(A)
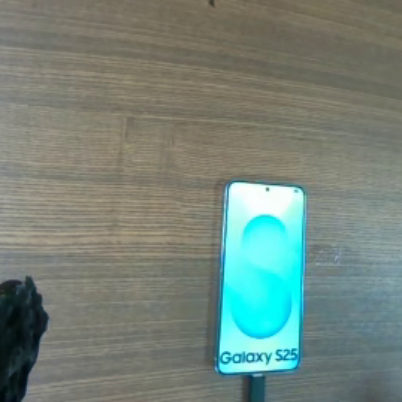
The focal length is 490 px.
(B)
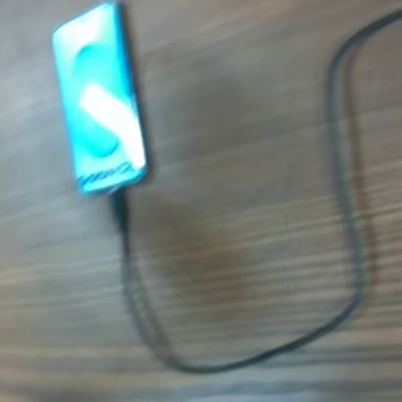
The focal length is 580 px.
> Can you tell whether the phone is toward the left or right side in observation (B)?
Left
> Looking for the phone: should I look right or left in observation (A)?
Right
